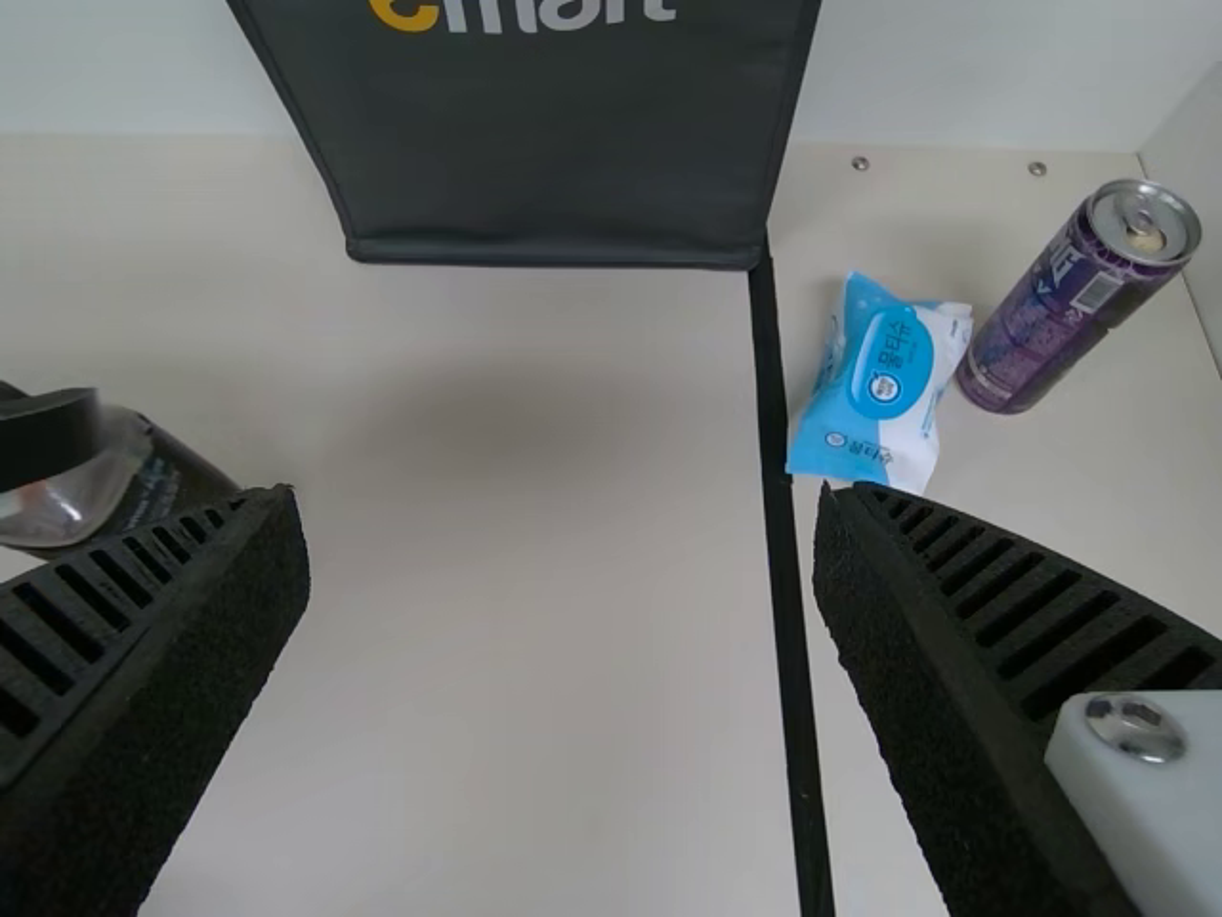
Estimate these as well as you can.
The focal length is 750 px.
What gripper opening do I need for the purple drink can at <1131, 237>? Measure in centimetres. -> Roughly 5.2 centimetres
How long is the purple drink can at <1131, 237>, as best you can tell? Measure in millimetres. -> Roughly 156 millimetres
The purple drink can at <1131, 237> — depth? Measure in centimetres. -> Roughly 36.4 centimetres
